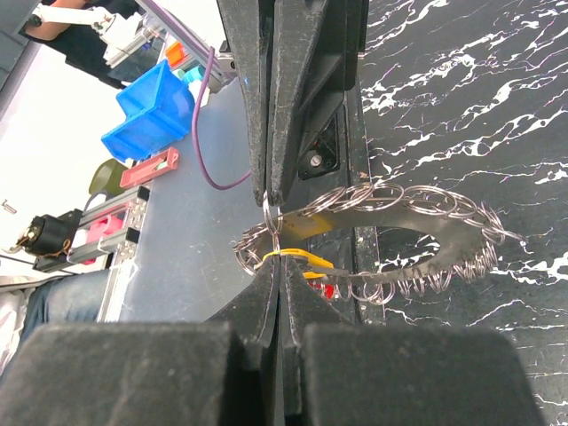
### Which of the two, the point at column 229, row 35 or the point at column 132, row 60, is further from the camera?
The point at column 132, row 60.

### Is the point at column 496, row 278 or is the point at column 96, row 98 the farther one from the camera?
The point at column 96, row 98.

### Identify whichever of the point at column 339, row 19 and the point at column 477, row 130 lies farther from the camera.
The point at column 477, row 130.

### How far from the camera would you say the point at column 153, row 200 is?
804mm.

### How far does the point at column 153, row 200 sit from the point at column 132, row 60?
807mm.

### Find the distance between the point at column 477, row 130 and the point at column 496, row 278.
181mm.

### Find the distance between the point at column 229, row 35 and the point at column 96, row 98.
2697mm.

